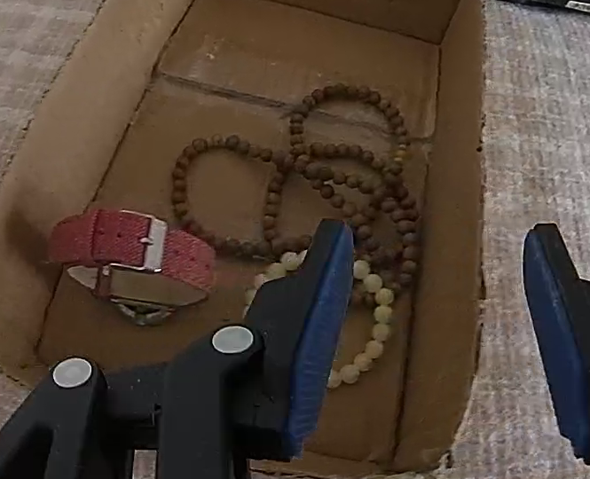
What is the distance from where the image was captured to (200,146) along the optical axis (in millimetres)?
263

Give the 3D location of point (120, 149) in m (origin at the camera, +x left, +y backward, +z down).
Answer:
(0.089, -0.264, -0.040)

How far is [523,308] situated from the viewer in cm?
24.4

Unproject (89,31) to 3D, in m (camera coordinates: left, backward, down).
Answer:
(0.095, -0.219, -0.084)

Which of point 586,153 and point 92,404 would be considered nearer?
point 92,404

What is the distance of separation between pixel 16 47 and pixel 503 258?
29.6 cm

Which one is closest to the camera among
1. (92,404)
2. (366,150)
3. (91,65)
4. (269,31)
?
(92,404)

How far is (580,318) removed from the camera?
8.2cm

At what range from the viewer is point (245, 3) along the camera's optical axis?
0.31 m

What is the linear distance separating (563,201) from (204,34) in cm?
22.1

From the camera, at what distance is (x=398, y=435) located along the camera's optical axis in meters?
0.21

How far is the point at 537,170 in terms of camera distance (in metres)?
0.28

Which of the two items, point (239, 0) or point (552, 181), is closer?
point (552, 181)

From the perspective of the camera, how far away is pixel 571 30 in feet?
1.09

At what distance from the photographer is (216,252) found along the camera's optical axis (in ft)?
0.80

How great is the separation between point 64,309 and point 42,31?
0.17 meters

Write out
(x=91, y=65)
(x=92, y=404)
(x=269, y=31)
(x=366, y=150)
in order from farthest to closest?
(x=269, y=31) → (x=366, y=150) → (x=91, y=65) → (x=92, y=404)

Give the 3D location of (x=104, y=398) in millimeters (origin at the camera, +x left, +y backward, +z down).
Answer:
(31, -82, 27)

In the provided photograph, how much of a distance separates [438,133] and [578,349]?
0.21 m

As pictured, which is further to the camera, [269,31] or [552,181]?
[269,31]

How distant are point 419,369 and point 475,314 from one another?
0.05 meters

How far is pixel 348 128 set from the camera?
27.5cm

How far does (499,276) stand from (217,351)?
0.20 m
